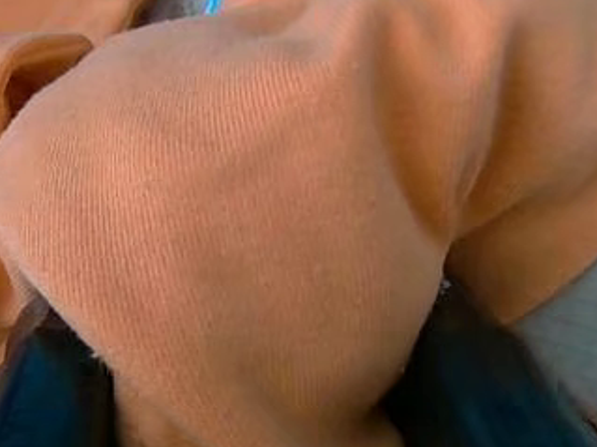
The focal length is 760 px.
**How far is the spot at [191, 277] from where the picture was taken?
[A] 12 cm [B] 3 cm [C] 6 cm**
C

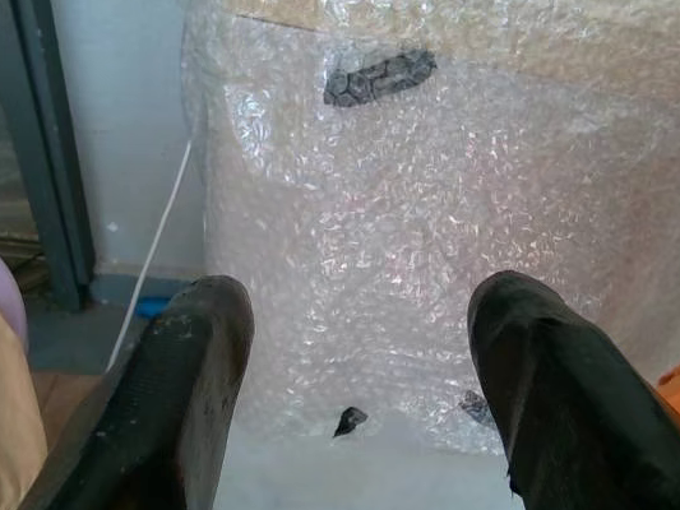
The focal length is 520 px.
**How far is the spot at [249, 499] from where the picture was taken?
[A] 152 cm [B] 38 cm [C] 96 cm [D] 60 cm**
D

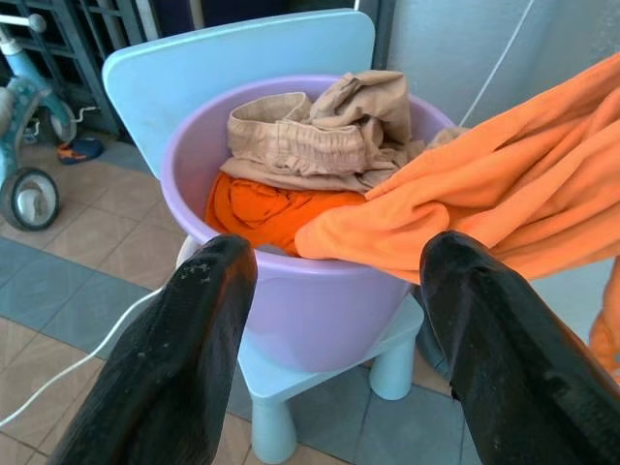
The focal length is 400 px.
**How far is the spot at [218, 210] from where the picture was taken?
[A] 78 cm [B] 46 cm**
B

